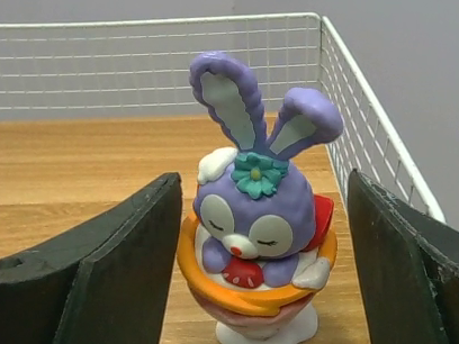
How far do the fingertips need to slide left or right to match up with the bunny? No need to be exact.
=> Left: 2 mm.
